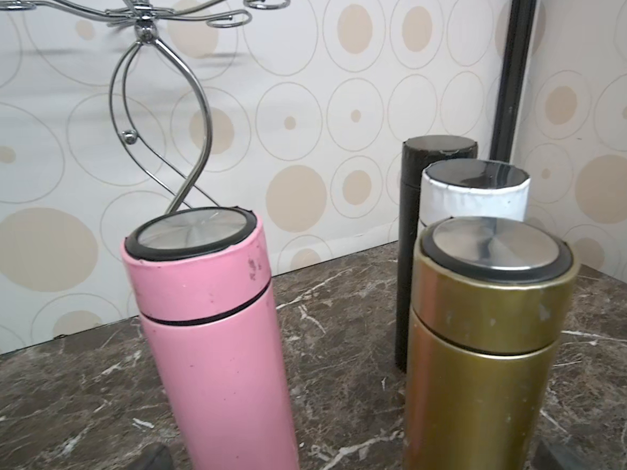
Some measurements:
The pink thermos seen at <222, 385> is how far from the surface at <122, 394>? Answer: 278 mm.
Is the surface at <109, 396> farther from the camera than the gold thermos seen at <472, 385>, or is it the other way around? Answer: The surface at <109, 396>.
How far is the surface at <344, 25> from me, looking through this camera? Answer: 535 mm.
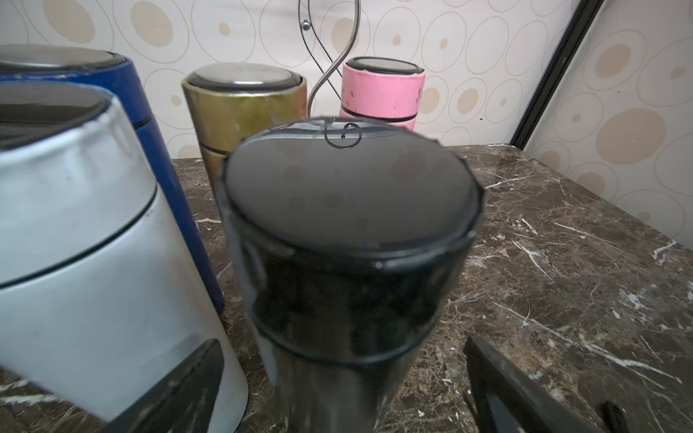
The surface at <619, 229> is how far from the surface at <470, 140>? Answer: 371 mm.
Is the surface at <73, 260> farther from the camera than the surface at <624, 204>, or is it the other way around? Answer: The surface at <624, 204>.
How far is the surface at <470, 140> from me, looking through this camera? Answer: 690 mm.
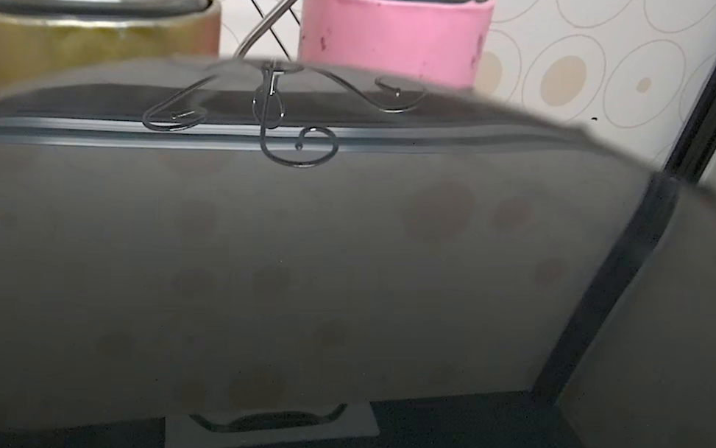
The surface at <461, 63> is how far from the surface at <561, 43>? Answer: 537 mm.
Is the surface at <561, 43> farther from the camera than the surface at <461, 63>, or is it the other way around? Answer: The surface at <561, 43>.
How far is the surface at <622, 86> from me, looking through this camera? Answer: 698 mm.
